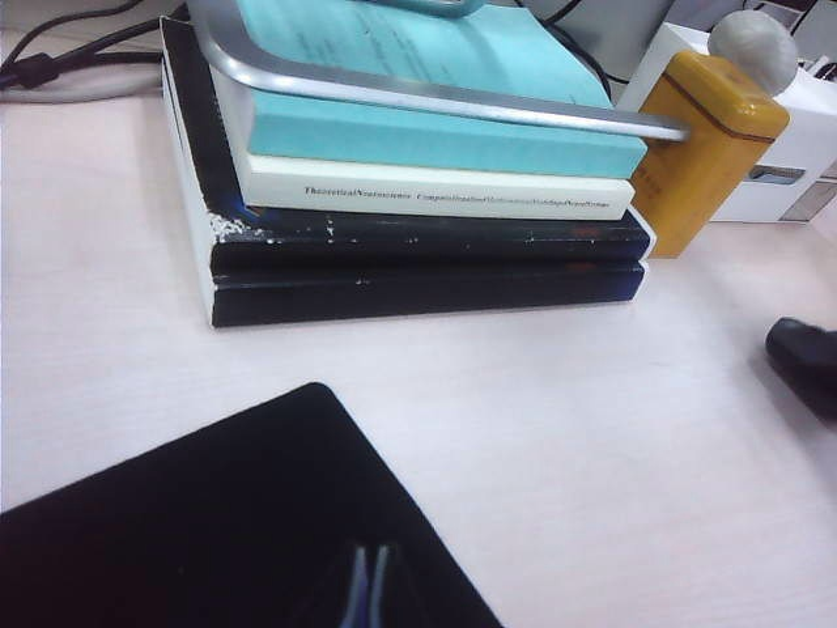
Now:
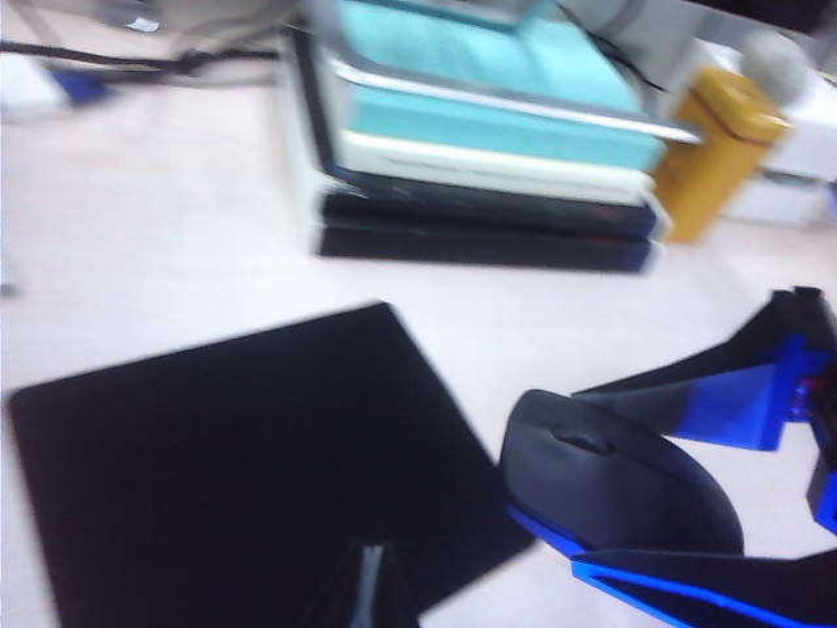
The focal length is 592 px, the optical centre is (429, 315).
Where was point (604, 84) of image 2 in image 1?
[572, 77]
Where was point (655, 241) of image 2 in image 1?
[642, 261]
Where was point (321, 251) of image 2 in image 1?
[220, 322]
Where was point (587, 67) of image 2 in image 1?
[546, 57]
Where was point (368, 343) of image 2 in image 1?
[296, 450]
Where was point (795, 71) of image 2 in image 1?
[783, 52]
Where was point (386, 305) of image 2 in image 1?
[316, 387]
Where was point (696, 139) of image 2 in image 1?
[681, 136]
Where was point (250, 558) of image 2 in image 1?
out of view
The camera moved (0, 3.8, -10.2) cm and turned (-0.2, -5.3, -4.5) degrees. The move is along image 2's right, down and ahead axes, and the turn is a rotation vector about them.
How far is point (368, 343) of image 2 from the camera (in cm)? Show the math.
Match in image 1: (296, 450)
Lens distortion: small
Without the rotation = (296, 450) rotated by (0.2, 5.3, 4.5) degrees = (343, 437)
Shift in y = 437 − 343 = 94 px
Pixels from centre = 437 − 315 = 122 px
Depth = (focal length × move down − pixels from centre × move ahead) / shift = (592 × 3.8 − 122 × (-10.2)) / 94 = (2249.6 − (-1244.4)) / 94 = 3494 / 94 = 37.2 cm
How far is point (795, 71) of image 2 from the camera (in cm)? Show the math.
Match in image 1: (783, 52)
Lens distortion: small
Without the rotation = (783, 52) rotated by (0.2, 5.3, 4.5) degrees = (884, 65)
Shift in x = 884 − 795 = 89 px
Pixels from centre = 884 − 429 = 455 px
Depth = (focal length × move right − pixels from centre × move ahead) / shift = (592 × 0 − 455 × (-10.2)) / 89 = (0 − (-4641)) / 89 = 4641 / 89 = 52.1 cm
